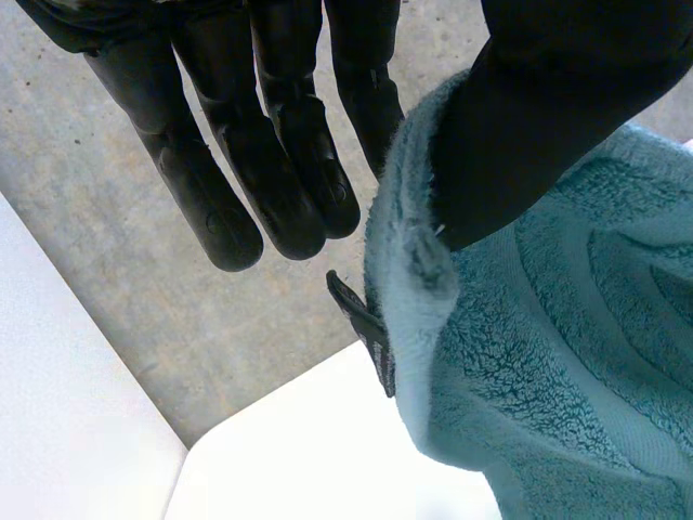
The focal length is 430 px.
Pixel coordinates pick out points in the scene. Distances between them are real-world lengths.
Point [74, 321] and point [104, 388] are 0.104 m apart.
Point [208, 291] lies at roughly 0.656 m from the camera.
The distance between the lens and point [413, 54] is 0.653 m.
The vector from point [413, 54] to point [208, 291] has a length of 0.484 m.
